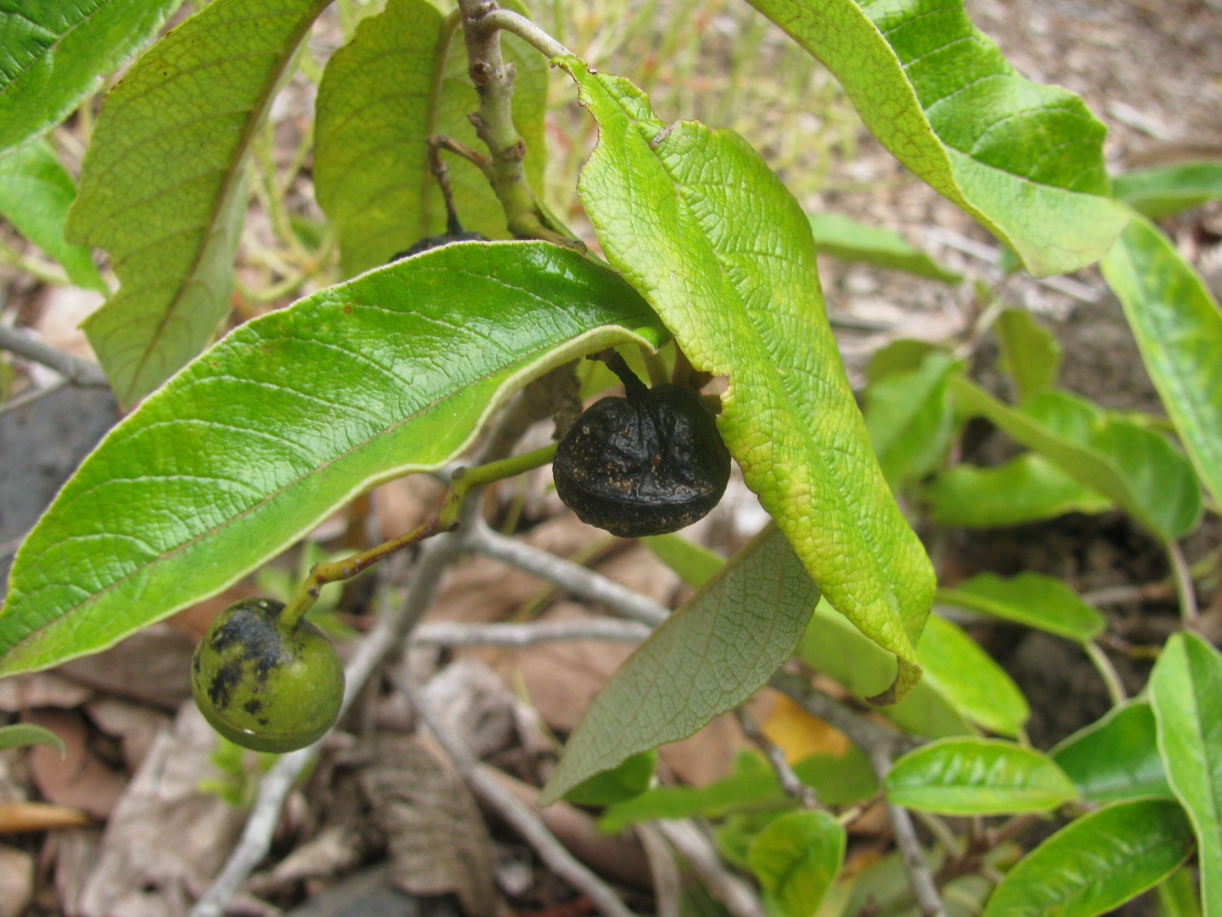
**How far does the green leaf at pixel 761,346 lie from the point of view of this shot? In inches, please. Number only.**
5.5

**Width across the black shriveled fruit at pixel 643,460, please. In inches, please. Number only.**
0.8

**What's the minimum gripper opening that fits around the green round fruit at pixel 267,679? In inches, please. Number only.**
0.7

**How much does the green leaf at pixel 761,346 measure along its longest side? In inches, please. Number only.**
3.2

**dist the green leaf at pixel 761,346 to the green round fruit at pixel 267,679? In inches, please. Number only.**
3.0

